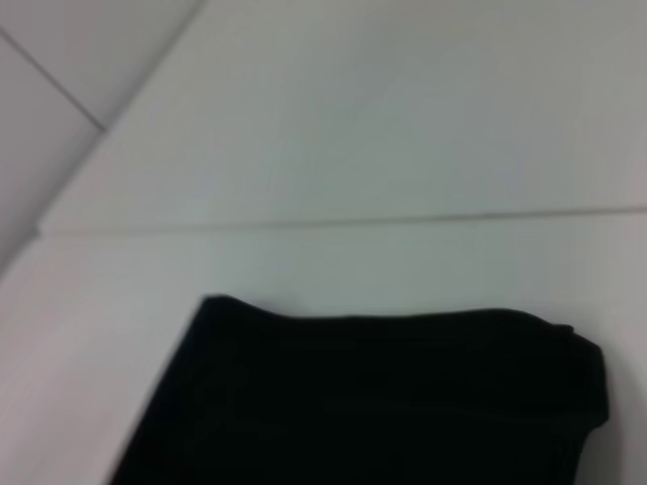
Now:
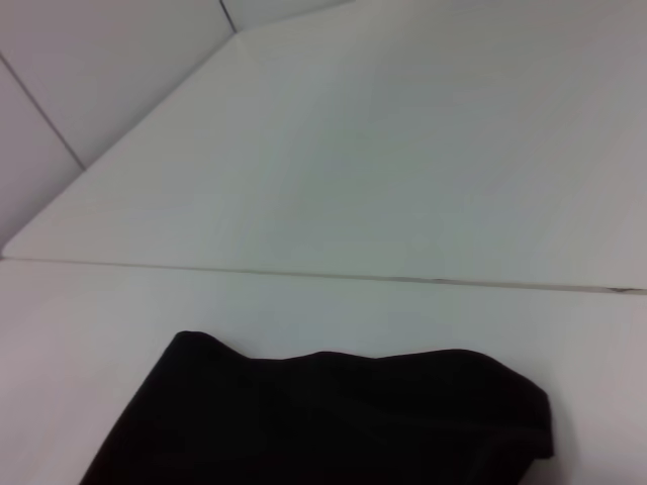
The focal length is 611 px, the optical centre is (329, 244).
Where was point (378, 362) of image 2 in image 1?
[411, 321]
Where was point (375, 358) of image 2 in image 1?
[408, 316]
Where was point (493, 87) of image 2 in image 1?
out of view
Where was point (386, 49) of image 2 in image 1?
out of view
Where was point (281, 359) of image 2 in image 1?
[310, 323]
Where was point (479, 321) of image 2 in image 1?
[519, 268]
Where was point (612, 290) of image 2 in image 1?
out of view
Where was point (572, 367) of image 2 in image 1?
[627, 314]
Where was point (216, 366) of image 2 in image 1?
[246, 335]
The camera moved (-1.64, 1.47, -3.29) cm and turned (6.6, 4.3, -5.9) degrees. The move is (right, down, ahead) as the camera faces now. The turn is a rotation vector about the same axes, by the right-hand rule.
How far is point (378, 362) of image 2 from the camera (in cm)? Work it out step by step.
In image 1: (411, 321)
Lens distortion: small
Without the rotation = (411, 321) rotated by (-6.6, -4.3, 5.9) degrees = (354, 399)
Parallax in y = 399 - 362 = 37 px
Pixels from centre = 399 - 244 = 155 px
Depth = (focal length * move down - pixels from centre * move ahead) / parallax = (611 * 1.47 - 155 * (-3.29)) / 37 = (898.17 - (-509.95)) / 37 = 1408.12 / 37 = 38.1 cm
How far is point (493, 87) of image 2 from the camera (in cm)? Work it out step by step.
In image 1: out of view, so can't triangulate
Estimated depth ≈ 59.8 cm
